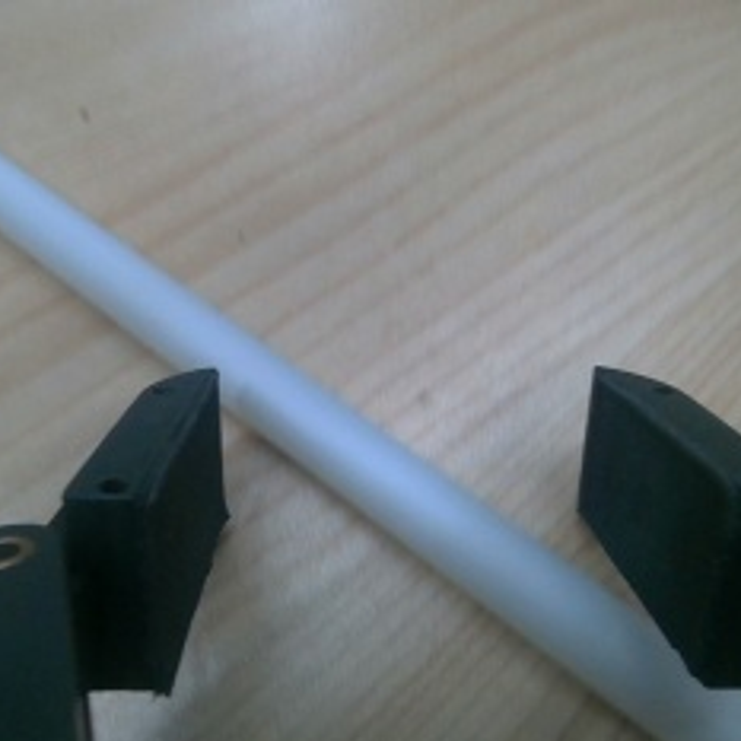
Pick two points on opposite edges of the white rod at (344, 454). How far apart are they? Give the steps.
Real span ≈ 1.2 cm
Edges: (325, 482), (368, 422)
Span in pixels = √((368 − 325)² + (482 − 422)²) = 74 px
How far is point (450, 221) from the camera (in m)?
0.137
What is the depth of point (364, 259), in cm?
13.4
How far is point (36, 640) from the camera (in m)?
0.053
